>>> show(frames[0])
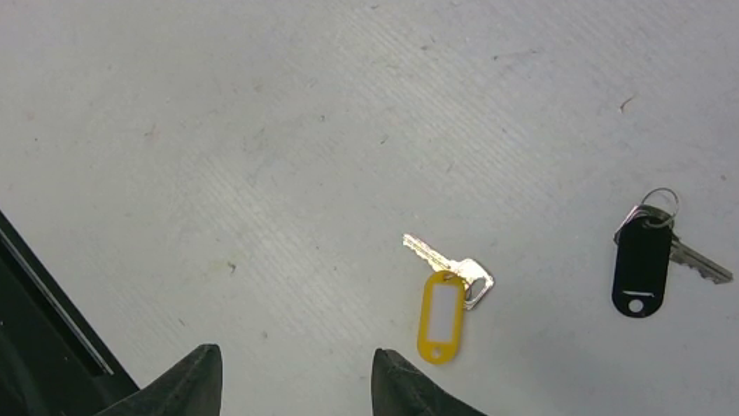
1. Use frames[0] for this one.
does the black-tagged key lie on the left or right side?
right
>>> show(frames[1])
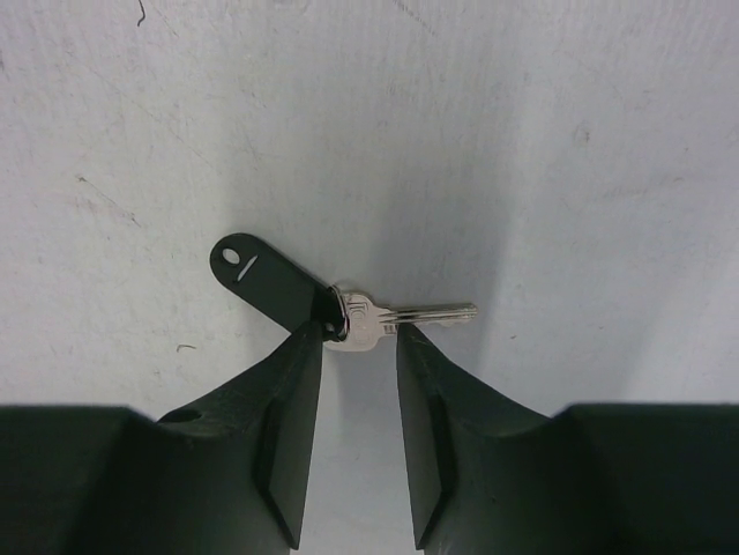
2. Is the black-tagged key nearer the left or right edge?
left
